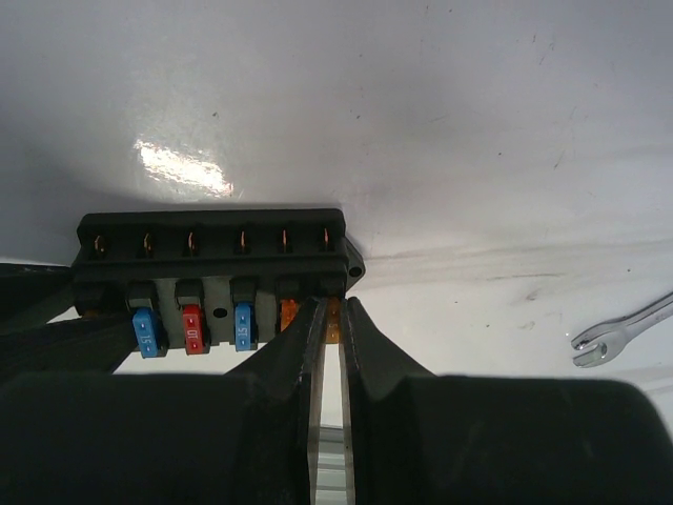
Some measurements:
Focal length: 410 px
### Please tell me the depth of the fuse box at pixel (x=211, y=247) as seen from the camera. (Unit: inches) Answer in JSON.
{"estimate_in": 5.8}

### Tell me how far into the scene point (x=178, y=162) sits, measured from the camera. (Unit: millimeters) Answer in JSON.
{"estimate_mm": 142}

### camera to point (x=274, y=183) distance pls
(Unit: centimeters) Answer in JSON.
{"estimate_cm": 15.3}

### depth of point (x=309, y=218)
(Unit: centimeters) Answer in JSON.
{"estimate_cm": 15.6}

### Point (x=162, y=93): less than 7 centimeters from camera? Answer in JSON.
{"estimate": false}

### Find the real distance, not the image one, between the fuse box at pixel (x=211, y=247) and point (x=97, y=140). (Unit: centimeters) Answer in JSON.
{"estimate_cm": 5.0}

